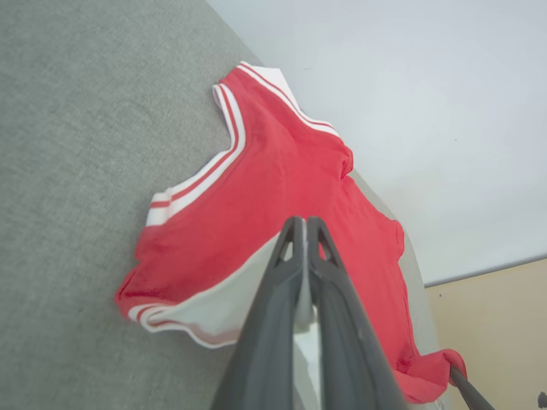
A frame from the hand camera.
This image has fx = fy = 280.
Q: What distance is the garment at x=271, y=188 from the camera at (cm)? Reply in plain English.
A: Roughly 25.1cm from the viewpoint.
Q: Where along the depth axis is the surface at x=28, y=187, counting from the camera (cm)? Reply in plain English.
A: 13.5cm.
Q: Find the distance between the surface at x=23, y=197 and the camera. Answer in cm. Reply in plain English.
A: Maybe 13.2cm.
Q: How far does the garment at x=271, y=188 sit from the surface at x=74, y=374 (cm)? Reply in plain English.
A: Roughly 18.1cm in a straight line.
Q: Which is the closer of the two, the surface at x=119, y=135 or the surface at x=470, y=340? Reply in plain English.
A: The nearer one is the surface at x=119, y=135.
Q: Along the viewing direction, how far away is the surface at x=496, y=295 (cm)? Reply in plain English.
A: Looks like 107.1cm.
